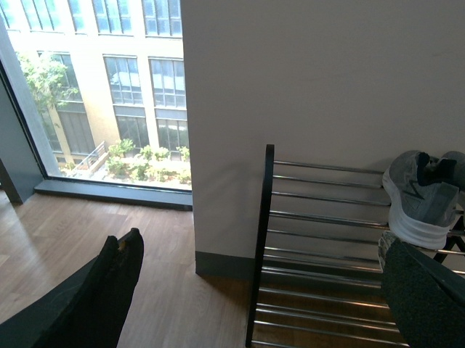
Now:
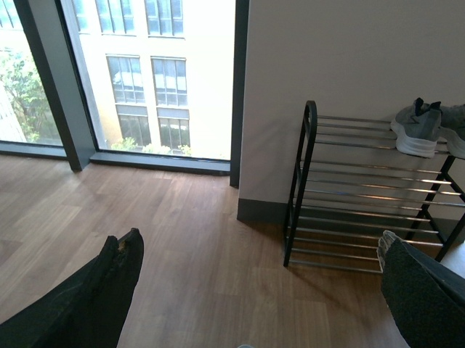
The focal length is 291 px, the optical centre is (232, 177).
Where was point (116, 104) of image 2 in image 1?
[114, 105]
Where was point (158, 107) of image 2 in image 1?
[155, 108]
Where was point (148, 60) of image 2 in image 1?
[146, 60]
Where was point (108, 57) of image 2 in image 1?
[105, 57]
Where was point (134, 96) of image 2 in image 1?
[131, 97]
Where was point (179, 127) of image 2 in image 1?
[177, 128]
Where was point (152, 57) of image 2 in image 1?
[149, 58]
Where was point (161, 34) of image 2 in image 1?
[159, 34]
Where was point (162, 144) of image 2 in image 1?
[160, 146]
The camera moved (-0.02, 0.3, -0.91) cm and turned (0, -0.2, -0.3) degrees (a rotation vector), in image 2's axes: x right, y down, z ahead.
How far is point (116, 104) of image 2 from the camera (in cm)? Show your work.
Same point in image 1: (114, 105)
Lens distortion: small
Corrected for the turn = (114, 105) rotated by (0, 0.2, 0.3) degrees = (116, 104)
Disparity in x = 116 - 116 = 0 px, too small to triangulate
Estimated depth ≈ 144.2 cm
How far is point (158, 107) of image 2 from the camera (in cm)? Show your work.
Same point in image 1: (155, 108)
Lens distortion: small
Corrected for the turn = (155, 108) rotated by (0, 0.2, 0.3) degrees = (156, 108)
Disparity in x = 156 - 158 = -2 px, too small to triangulate
Estimated depth ≈ 141.0 cm
